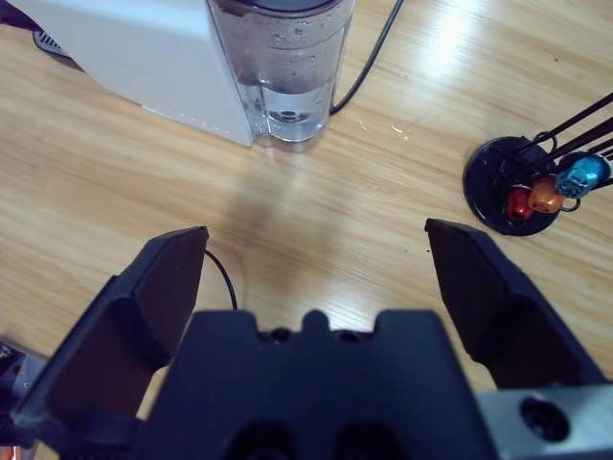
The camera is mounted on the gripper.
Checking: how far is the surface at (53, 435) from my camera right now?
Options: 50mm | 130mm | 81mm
50mm
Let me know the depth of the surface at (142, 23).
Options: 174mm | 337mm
174mm
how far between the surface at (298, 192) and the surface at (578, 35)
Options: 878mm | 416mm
416mm
